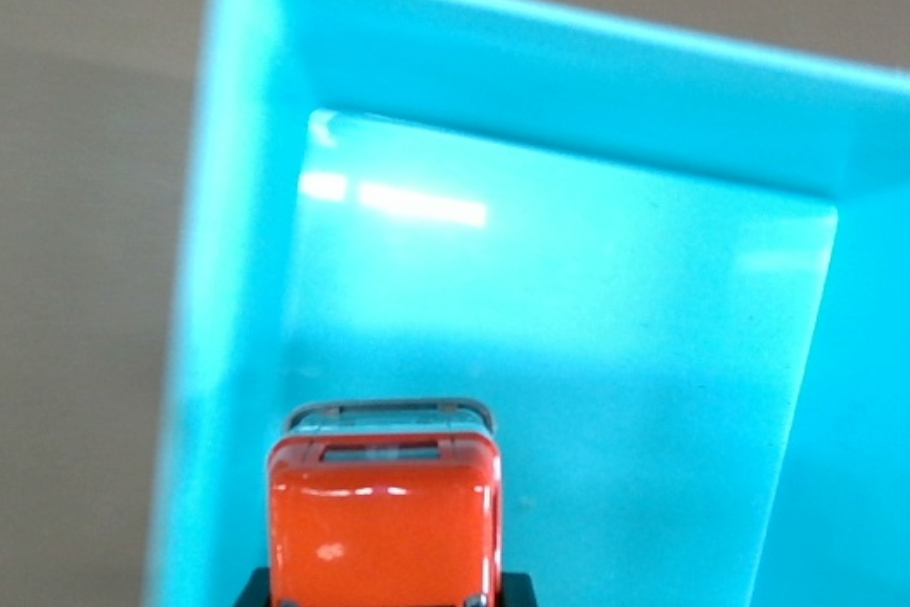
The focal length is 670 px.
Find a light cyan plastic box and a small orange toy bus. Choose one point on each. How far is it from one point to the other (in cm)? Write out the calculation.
Light cyan plastic box: at (696, 255), depth ≈ 27.6 cm
Small orange toy bus: at (384, 485), depth ≈ 12.3 cm
Difference across the image ≈ 13.4 cm
Depth difference = 27.6 - 12.3 = 15.3 cm
Total distance = √(difference across the image² + depth difference²) = √(13.4² + 15.3²) = 20.3 cm
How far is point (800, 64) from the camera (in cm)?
17.1
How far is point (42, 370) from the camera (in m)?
0.265
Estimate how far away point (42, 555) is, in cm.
27.4
